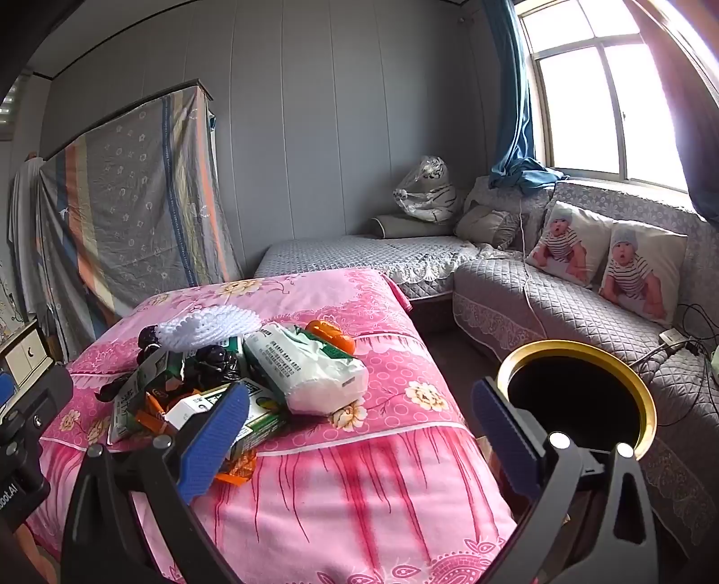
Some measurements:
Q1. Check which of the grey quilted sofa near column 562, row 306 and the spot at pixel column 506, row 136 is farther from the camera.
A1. The spot at pixel column 506, row 136, it's more distant.

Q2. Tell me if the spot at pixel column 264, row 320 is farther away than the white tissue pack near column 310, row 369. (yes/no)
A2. Yes.

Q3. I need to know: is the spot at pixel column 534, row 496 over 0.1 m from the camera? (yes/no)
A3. No.

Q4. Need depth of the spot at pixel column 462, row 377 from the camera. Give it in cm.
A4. The camera is 112.4 cm from the spot at pixel column 462, row 377.

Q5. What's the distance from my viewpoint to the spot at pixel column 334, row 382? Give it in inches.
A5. 9.7 in.

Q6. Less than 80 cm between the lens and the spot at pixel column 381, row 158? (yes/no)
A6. No.

